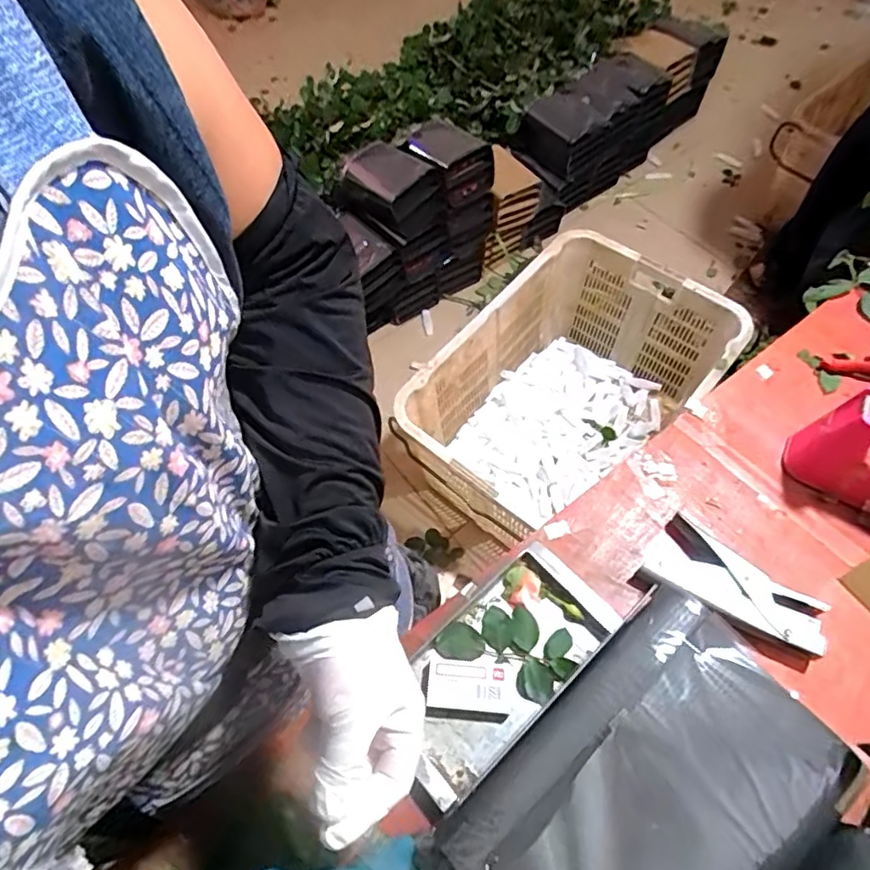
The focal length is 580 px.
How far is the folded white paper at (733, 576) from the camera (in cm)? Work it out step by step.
Edge pixels: (646, 549), (826, 640)
Physical span ≈ 18.1 cm
Span in the image = √((826 - 646)² + (640 - 549)²) = 202 px
Depth = focal length · physical span / span in the image = 580 · 18.1 / 202 = 52.0 cm
